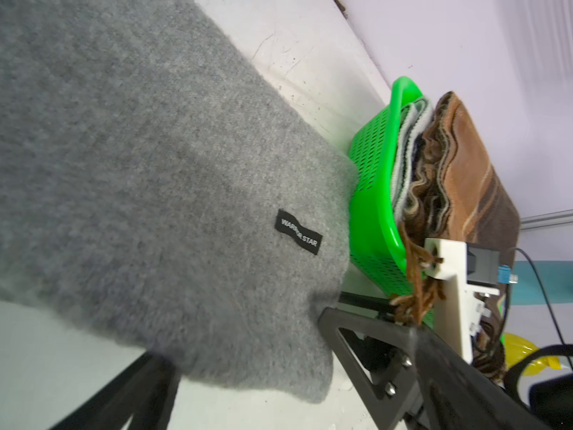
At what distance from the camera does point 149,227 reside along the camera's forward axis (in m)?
0.135

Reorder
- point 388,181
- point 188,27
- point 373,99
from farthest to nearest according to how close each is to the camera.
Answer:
point 373,99, point 388,181, point 188,27

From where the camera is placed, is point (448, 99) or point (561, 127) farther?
point (561, 127)

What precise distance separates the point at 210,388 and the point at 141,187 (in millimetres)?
132

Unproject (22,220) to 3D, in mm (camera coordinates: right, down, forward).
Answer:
(-106, 2, 106)

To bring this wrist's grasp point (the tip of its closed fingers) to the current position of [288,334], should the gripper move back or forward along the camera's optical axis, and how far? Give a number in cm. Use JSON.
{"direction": "forward", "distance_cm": 8.6}

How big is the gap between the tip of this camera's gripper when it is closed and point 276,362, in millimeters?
88

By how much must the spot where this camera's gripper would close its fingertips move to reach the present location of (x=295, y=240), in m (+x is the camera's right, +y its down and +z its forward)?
(0.001, -0.030, 0.106)

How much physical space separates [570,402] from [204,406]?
0.247 metres

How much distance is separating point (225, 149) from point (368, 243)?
0.523 feet

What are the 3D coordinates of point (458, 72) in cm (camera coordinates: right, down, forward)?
(34.7, -26.9, 45.4)

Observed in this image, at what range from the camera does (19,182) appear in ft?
0.353

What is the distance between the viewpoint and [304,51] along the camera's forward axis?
32.5 centimetres

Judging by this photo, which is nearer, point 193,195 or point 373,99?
point 193,195

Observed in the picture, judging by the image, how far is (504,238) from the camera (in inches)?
13.90

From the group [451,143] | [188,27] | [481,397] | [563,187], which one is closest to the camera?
[481,397]

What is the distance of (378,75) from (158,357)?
0.559m

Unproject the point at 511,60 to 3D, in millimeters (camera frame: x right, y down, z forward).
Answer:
(421, -270, 413)

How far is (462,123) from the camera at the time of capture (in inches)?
11.54

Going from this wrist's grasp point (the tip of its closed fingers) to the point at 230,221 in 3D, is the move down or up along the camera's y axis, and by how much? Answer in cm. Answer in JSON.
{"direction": "up", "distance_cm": 4.5}

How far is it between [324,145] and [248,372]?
0.199 m

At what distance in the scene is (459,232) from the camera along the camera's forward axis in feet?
0.870

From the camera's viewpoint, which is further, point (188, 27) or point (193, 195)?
point (188, 27)

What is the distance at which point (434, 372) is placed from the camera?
8.4cm

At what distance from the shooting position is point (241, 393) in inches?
7.19

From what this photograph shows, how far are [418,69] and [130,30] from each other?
518 millimetres

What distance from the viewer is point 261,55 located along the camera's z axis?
0.269 meters
